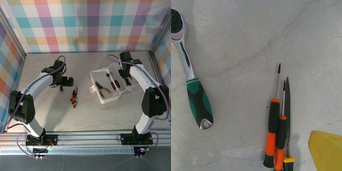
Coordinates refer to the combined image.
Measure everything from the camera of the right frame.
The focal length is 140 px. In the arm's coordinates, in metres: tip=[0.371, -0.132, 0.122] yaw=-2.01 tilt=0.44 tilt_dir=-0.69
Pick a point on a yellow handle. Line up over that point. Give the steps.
Yellow handle: at (289, 159)
Spot straight below the gripper: (229, 109)
Error right in the picture ≈ 0.084 m
Error up in the picture ≈ -0.073 m
Picture right, in the arm's axes = (cos(yaw), sin(yaw)) = (cos(-2.01), sin(-2.01)) = (-0.425, -0.905)
Picture up, in the arm's axes = (-sin(yaw), cos(yaw)) = (0.905, -0.425)
Move = error right · picture right + error up · picture up = 0.084 · (-0.425, -0.905) + (-0.073) · (0.905, -0.425) = (-0.102, -0.045) m
New position = tip + move = (0.371, -0.132) + (-0.102, -0.045) = (0.269, -0.177) m
Length of the move = √((-0.102)² + (-0.045)²) = 0.111 m
Already lined up (within 0.02 m)? 0.111 ≥ 0.02, so no
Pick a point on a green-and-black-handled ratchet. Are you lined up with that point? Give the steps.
Green-and-black-handled ratchet: at (191, 82)
Spot straight below the gripper: (229, 109)
Error right in the picture ≈ -0.048 m
Error up in the picture ≈ 0.038 m
Picture right, in the arm's axes = (cos(yaw), sin(yaw)) = (cos(-2.01), sin(-2.01)) = (-0.425, -0.905)
Picture up, in the arm's axes = (-sin(yaw), cos(yaw)) = (0.905, -0.425)
Move = error right · picture right + error up · picture up = -0.048 · (-0.425, -0.905) + 0.038 · (0.905, -0.425) = (0.055, 0.027) m
New position = tip + move = (0.371, -0.132) + (0.055, 0.027) = (0.426, -0.105) m
Length of the move = √(0.055² + 0.027²) = 0.061 m
Lined up (within 0.02 m)? 0.061 ≥ 0.02, so no
